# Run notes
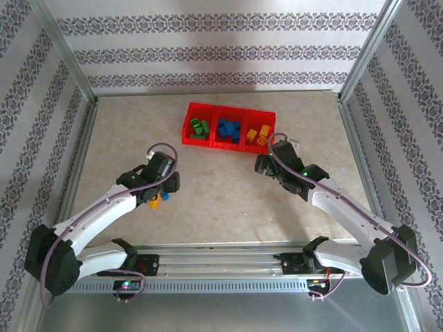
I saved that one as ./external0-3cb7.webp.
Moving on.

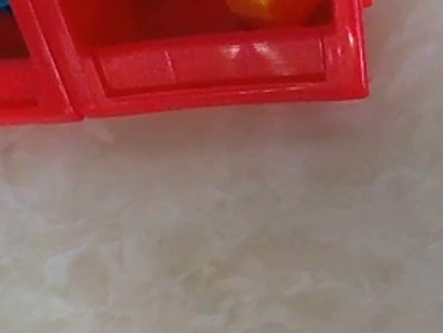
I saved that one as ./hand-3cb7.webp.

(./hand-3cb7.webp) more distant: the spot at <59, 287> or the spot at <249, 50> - The spot at <59, 287>.
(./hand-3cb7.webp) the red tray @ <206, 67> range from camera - 24.2 cm.
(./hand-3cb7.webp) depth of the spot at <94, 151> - 29.6 cm.
